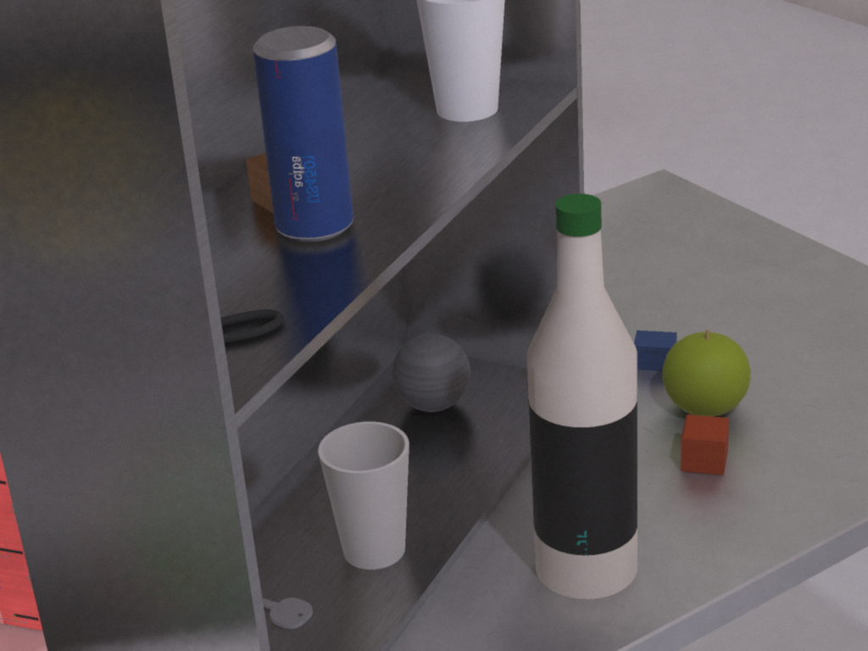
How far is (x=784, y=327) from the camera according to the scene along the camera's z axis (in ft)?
4.93

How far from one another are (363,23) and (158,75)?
1.764ft

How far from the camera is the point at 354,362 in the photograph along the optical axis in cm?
140.7

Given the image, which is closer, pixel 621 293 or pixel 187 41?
pixel 187 41

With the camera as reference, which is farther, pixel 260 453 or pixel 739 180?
pixel 739 180

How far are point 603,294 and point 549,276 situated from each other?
0.30m

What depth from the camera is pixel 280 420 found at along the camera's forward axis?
130.6 cm

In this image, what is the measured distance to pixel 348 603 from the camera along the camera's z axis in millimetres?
1185

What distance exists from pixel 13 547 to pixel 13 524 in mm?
21

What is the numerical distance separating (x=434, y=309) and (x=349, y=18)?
0.29m

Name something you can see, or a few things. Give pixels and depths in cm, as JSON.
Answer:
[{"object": "block", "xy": [653, 348], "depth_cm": 144.1}, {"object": "bottle", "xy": [583, 421], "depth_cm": 110.9}]

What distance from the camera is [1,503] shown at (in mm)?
1140

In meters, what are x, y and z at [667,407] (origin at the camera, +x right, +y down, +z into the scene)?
(0.201, 0.070, 1.399)

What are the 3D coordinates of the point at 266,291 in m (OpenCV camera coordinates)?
(-0.106, -0.022, 1.028)

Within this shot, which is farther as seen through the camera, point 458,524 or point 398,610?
point 458,524

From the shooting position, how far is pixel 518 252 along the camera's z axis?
54.88 inches

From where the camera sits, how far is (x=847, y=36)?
15.624 feet

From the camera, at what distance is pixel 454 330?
146.6 cm
